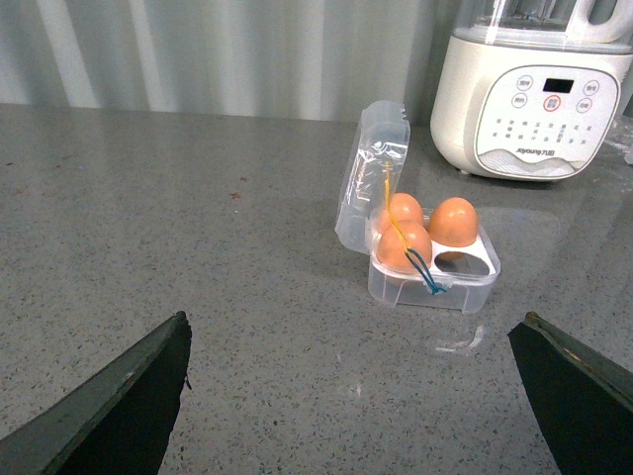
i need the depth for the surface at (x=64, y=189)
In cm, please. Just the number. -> 46.2
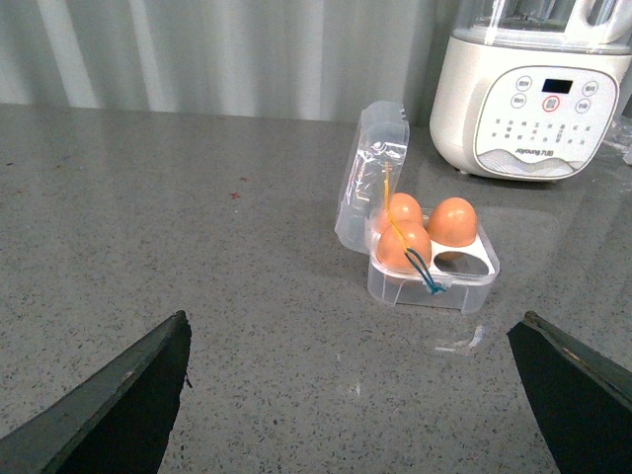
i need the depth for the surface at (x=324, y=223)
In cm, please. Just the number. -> 42.2
